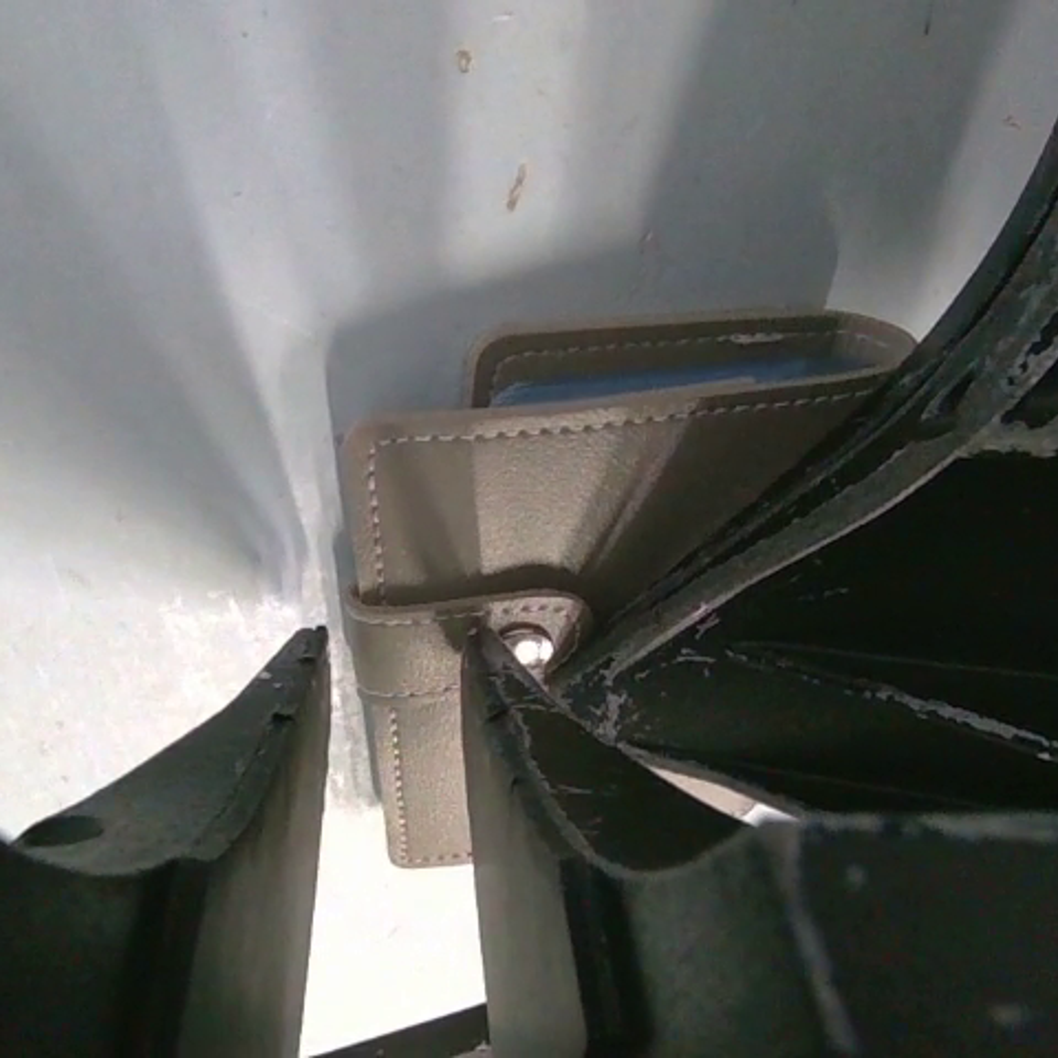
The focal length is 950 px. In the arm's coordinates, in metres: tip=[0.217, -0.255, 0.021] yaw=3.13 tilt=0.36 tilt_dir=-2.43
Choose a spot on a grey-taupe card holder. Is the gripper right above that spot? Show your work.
Grey-taupe card holder: at (536, 497)
Spot straight below the gripper: (387, 636)
Error right in the picture ≈ 0.023 m
Error up in the picture ≈ 0.024 m
Picture right, in the arm's axes = (cos(yaw), sin(yaw)) = (cos(3.13), sin(3.13)) = (-1.000, 0.012)
Picture up, in the arm's axes = (-sin(yaw), cos(yaw)) = (-0.012, -1.000)
Move = error right × picture right + error up × picture up = 0.023 × (-1.000, 0.012) + 0.024 × (-0.012, -1.000) = (-0.023, -0.024) m
Goal = tip + move = (0.217, -0.255) + (-0.023, -0.024) = (0.194, -0.279) m
Length of the move = √((-0.023)² + (-0.024)²) = 0.033 m
Lined up (within 0.02 m)? 0.033 ≥ 0.02, so no
